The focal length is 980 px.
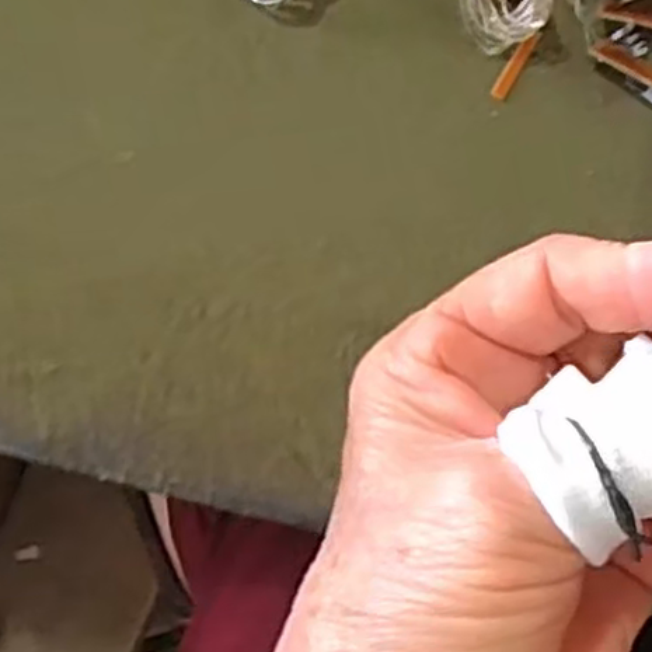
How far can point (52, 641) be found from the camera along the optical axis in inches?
27.88

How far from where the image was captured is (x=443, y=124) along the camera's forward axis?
10.18 inches

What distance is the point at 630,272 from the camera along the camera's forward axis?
0.572ft

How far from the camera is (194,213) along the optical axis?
260 mm

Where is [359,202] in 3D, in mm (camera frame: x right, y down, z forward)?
(9, -33, 258)

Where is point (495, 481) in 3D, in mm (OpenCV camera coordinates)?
(29, 26, 164)

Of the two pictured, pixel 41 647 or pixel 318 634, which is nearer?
pixel 318 634

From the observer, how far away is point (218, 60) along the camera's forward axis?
0.865 ft

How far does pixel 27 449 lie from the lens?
26.0cm

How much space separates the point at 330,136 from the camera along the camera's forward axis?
261mm

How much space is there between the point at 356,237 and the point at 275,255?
2.2cm

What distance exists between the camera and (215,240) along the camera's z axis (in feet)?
0.851

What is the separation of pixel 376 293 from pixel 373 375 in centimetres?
6.2

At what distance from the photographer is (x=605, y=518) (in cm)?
16.1

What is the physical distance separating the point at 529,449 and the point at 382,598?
1.40 inches

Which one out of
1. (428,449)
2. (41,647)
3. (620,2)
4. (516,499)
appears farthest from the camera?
(41,647)

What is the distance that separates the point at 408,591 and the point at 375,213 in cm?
11.7

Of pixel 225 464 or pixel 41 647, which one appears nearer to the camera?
pixel 225 464

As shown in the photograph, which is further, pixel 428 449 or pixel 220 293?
pixel 220 293

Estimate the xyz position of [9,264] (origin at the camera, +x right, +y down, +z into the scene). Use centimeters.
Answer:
(-8.3, -1.7, 26.4)

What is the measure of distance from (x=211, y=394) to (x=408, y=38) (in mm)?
109

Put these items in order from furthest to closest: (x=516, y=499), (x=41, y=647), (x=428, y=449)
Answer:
(x=41, y=647) → (x=428, y=449) → (x=516, y=499)

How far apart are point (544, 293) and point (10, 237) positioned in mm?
147
